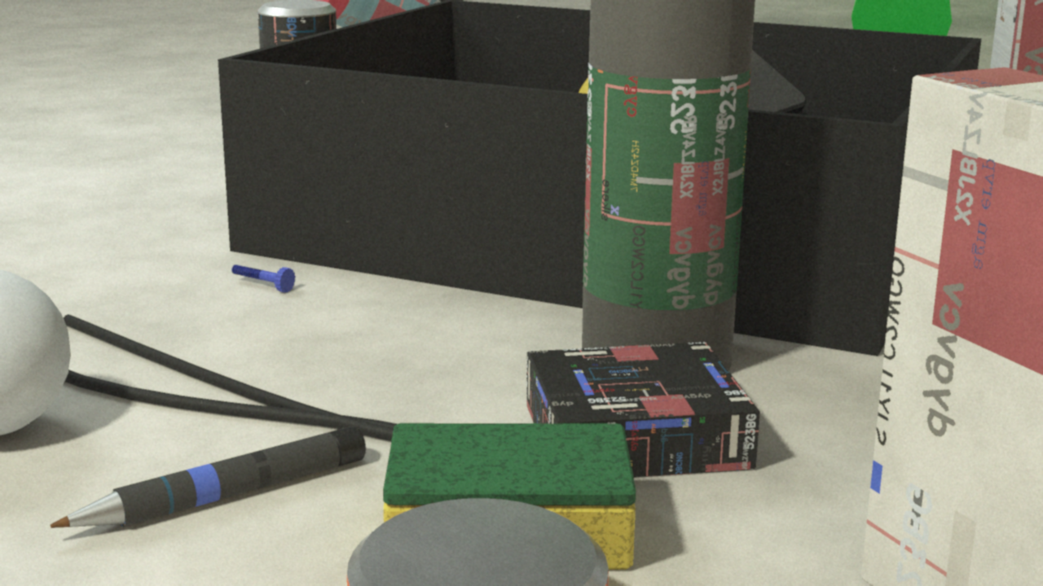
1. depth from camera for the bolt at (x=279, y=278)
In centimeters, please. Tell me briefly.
Its depth is about 78.7 cm.
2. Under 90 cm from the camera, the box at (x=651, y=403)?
yes
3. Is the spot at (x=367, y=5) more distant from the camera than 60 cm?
yes
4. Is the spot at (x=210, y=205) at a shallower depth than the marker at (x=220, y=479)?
no
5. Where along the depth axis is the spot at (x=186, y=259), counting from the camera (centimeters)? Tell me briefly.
The depth is 85.1 cm.
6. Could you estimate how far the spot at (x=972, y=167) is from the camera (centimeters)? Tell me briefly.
42.8 cm from the camera.
